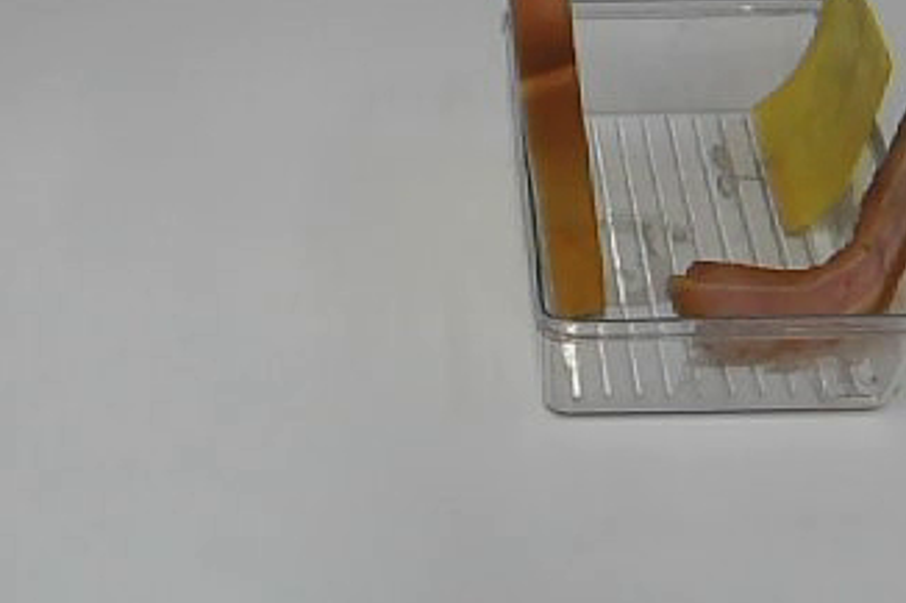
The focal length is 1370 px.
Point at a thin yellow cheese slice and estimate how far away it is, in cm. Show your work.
Position in the image: (812, 123)
Edges: (775, 205), (868, 3)
Apparent size = √((868 - 775)² + (205 - 3)²) = 222 px
Actual size ≈ 8.3 cm
Depth = focal length · actual size / apparent size = 1370 · 8.3 / 222 = 51.2 cm
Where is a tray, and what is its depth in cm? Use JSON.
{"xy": [676, 70], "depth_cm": 58.2}
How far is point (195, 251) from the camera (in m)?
0.535
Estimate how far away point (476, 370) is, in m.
0.496
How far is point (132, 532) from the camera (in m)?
0.445
